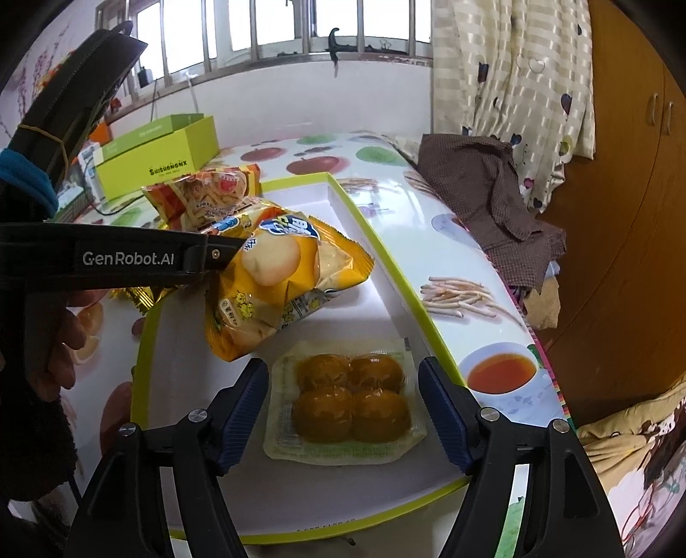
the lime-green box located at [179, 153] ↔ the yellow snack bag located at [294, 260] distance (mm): 450
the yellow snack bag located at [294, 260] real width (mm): 47
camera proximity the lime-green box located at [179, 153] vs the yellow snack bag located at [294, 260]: yellow snack bag
